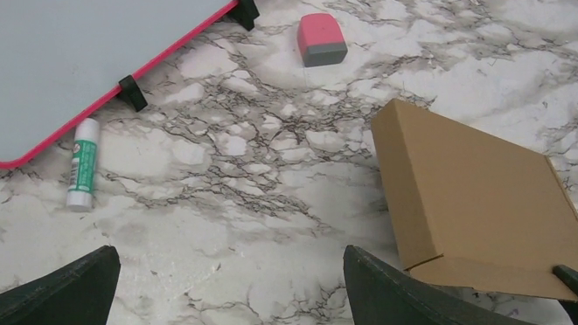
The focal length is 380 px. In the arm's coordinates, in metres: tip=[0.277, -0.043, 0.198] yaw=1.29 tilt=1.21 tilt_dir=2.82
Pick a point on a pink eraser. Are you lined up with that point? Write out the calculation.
Pink eraser: at (323, 49)
Going straight down, the gripper lands at: (215, 298)
Offset right in the image ≈ 0.101 m
Offset up in the image ≈ 0.244 m
Image right, in the arm's axes = (cos(yaw), sin(yaw)) = (cos(1.29), sin(1.29)) = (0.277, 0.961)
Image up, in the arm's axes = (-sin(yaw), cos(yaw)) = (-0.961, 0.277)
Move = offset right × image right + offset up × image up = 0.101 × (0.277, 0.961) + 0.244 × (-0.961, 0.277) = (-0.207, 0.165) m
New position = tip + move = (0.277, -0.043) + (-0.207, 0.165) = (0.070, 0.122) m
Length of the move = √((-0.207)² + 0.165²) = 0.265 m
Lined up (within 0.02 m)? 0.265 ≥ 0.02, so no
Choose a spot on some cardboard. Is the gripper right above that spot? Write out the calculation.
Cardboard: at (488, 225)
Going straight down, the gripper lands at: (215, 298)
Offset right in the image ≈ 0.192 m
Offset up in the image ≈ 0.043 m
Image right, in the arm's axes = (cos(yaw), sin(yaw)) = (cos(1.29), sin(1.29)) = (0.277, 0.961)
Image up, in the arm's axes = (-sin(yaw), cos(yaw)) = (-0.961, 0.277)
Move = offset right × image right + offset up × image up = 0.192 × (0.277, 0.961) + 0.043 × (-0.961, 0.277) = (0.012, 0.196) m
New position = tip + move = (0.277, -0.043) + (0.012, 0.196) = (0.289, 0.153) m
Length of the move = √(0.012² + 0.196²) = 0.196 m
Lined up (within 0.02 m)? 0.196 ≥ 0.02, so no
